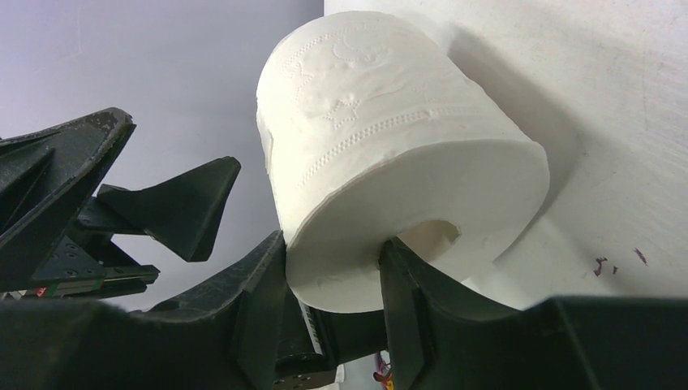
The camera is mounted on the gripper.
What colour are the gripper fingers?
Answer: Black
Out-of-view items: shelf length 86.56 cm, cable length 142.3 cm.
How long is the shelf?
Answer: The shelf is 86.56 cm long.
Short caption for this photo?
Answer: Gripper holding a toilet paper roll
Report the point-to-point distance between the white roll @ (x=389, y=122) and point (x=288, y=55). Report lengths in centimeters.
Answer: 6.7
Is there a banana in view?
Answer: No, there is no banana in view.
